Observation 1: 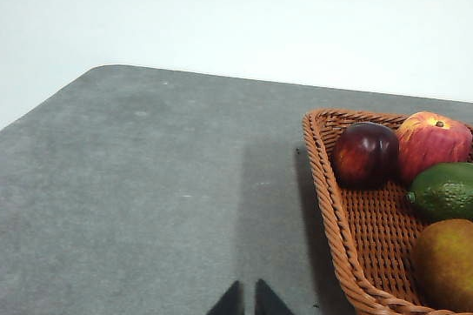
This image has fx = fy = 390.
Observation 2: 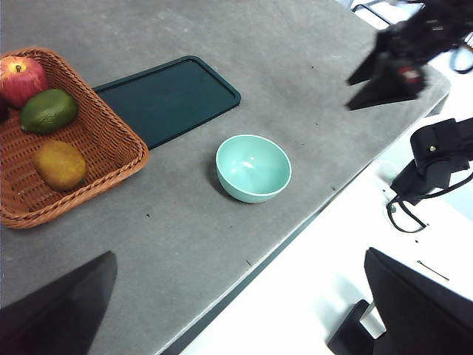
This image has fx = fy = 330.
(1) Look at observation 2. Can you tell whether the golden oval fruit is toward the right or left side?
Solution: left
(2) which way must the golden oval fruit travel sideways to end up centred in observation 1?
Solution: left
